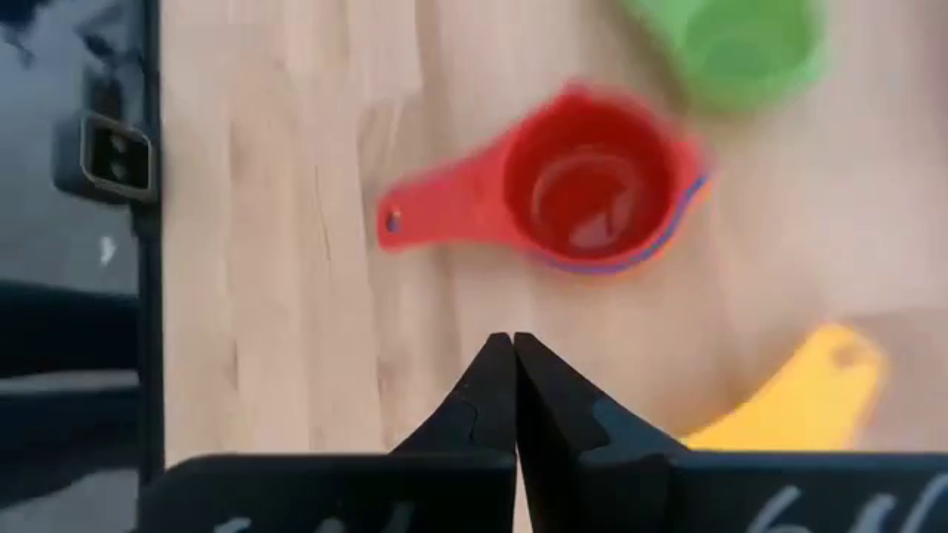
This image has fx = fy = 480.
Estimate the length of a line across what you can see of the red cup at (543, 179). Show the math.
Real size ≈ 6.6 cm
Edge pixels: (535, 253), (552, 100)
Size in pixels = √((552 - 535)² + (253 - 100)²) = 154 px
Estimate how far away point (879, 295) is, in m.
0.219
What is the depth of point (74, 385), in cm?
32.9
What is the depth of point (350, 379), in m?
0.274
